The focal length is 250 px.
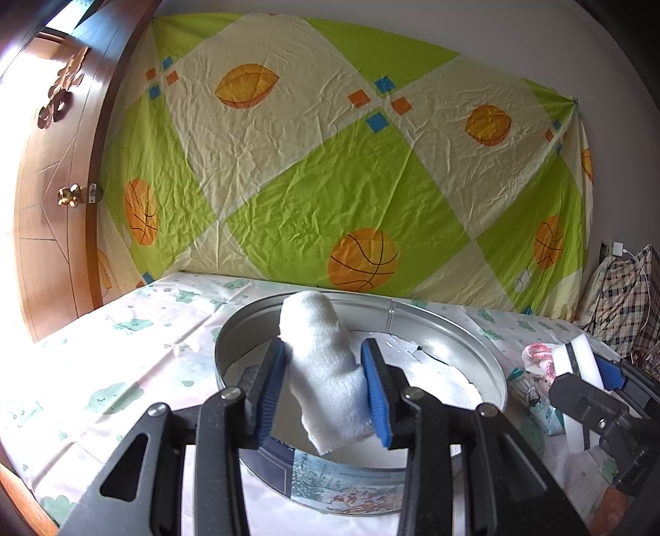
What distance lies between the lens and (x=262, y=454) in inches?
4.52

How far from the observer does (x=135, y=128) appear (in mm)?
425

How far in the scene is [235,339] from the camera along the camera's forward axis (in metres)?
0.244

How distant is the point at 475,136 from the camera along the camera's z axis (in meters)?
0.424

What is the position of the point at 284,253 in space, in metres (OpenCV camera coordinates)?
(-0.081, -0.060, 0.523)

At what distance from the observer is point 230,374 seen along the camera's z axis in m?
0.225

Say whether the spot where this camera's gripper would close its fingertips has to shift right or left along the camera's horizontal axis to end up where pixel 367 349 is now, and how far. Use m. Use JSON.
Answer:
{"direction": "right", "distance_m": 0.021}

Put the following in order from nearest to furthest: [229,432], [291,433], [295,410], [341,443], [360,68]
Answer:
1. [229,432]
2. [341,443]
3. [291,433]
4. [295,410]
5. [360,68]

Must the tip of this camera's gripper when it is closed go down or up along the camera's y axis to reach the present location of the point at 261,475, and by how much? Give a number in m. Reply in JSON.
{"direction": "down", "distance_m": 0.092}

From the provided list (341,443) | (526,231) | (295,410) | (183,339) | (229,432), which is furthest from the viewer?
(526,231)

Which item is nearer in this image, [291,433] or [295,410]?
[291,433]

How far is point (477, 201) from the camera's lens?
470 millimetres

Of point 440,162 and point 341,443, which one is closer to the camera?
point 341,443

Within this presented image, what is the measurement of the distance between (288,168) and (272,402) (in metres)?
0.470

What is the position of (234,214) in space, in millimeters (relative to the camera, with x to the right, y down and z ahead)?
(-185, -143, 497)

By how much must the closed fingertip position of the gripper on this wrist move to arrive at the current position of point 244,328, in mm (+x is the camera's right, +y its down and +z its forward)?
(-84, 15, 129)

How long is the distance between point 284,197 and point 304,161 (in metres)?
0.084

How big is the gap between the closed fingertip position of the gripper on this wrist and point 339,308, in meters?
0.221

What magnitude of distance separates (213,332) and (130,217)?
1.519 feet

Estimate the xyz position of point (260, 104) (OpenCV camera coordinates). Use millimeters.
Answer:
(-131, -374, 425)

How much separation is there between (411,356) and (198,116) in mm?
629

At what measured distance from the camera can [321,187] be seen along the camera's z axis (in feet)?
1.560

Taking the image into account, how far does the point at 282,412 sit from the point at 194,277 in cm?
44.8

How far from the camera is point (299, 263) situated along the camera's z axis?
53.0 centimetres

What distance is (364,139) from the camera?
444 millimetres

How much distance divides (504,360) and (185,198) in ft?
2.294

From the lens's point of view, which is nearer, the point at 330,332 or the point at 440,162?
the point at 330,332
